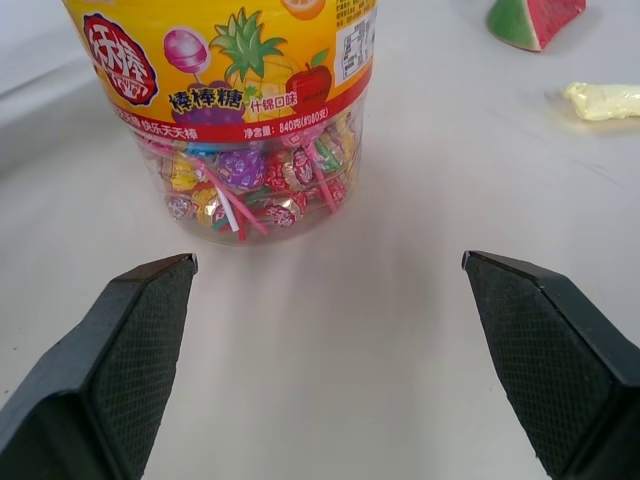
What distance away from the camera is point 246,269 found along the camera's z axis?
0.194m

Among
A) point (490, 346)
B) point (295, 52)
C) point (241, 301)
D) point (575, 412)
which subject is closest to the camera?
point (575, 412)

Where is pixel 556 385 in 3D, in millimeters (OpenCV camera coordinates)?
(41, 25, 66)

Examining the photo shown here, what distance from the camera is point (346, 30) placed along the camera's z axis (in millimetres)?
134

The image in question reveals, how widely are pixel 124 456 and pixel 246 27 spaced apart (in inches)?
4.55

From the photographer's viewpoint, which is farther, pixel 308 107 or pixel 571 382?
pixel 308 107

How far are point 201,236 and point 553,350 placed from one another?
0.163m

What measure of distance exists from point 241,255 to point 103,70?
99 mm

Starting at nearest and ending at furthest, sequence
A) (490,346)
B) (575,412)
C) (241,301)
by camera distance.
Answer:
(575,412) → (490,346) → (241,301)

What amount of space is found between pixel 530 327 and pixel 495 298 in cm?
1.5

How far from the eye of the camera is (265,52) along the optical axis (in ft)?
0.416

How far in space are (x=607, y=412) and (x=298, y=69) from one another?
12.4cm

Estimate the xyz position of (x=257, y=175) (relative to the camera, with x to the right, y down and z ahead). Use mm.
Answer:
(-24, -27, 168)

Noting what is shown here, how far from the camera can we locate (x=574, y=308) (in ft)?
0.220

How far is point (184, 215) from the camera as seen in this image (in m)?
0.192

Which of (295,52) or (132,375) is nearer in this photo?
(132,375)

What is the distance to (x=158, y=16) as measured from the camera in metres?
0.116

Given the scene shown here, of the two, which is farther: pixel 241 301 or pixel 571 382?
pixel 241 301

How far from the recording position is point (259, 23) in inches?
4.71

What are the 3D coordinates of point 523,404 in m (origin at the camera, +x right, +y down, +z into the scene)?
(0.040, 0.032, 0.075)

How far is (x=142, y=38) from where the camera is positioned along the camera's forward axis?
0.122 m

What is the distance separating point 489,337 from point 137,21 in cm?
13.3

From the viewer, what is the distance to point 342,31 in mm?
134
